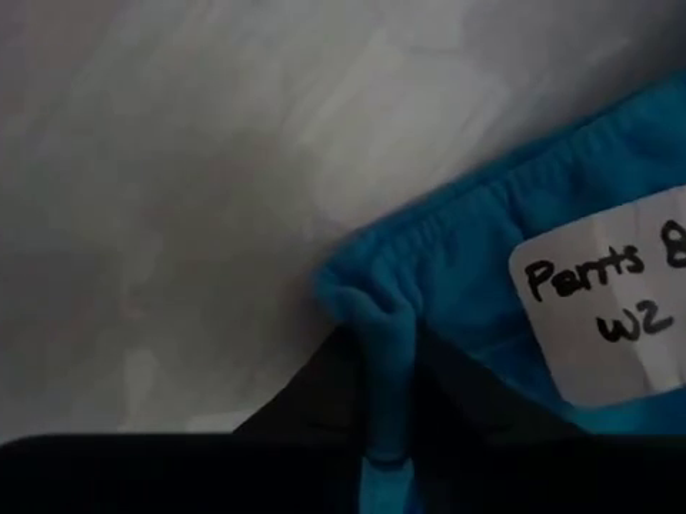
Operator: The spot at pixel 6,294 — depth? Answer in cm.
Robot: ~8.9 centimetres
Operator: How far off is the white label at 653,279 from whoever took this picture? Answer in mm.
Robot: ~94 millimetres
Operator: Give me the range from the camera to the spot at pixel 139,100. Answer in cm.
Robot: ~8.9 centimetres
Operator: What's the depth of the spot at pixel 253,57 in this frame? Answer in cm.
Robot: ~9.3 centimetres
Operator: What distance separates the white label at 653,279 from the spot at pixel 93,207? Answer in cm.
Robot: ~11.4 centimetres
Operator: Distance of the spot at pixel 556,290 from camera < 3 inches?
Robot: no
